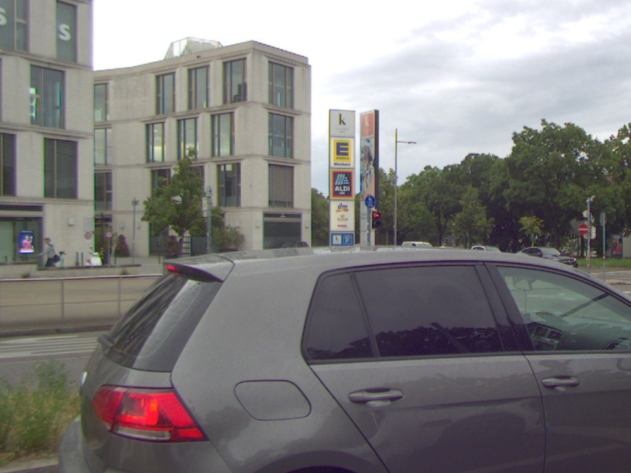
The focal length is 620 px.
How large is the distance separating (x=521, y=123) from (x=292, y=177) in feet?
82.2

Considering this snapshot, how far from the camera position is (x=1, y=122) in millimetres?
37616

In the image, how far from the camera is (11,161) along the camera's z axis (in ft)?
126

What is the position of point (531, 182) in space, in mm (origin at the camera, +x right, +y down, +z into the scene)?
(20744, -5027, 57381)

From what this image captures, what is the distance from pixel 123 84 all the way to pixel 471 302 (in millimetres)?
60731

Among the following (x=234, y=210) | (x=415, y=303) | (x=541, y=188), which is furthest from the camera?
(x=541, y=188)

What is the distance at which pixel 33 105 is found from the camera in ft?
140

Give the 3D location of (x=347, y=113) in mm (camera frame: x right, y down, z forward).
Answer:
(2107, -7536, 39648)

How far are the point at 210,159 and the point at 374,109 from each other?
58.7ft

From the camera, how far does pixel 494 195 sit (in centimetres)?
6437

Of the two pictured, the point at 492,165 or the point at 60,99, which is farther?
the point at 492,165

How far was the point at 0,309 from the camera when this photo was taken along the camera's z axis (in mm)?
15742

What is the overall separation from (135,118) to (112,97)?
3.43 m

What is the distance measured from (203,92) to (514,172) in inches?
1354

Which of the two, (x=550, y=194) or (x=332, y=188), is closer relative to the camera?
(x=332, y=188)

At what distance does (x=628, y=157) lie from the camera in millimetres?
66530

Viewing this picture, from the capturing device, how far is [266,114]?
167ft

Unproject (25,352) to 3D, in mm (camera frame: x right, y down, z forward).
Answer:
(-4272, 1677, 10203)

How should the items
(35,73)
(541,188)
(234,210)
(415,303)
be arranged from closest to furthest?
(415,303)
(35,73)
(234,210)
(541,188)

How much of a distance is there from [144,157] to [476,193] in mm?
33398

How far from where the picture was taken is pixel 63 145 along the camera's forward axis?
40.3 meters

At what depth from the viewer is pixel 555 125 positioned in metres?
58.1

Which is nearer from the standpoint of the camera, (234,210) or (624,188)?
(234,210)
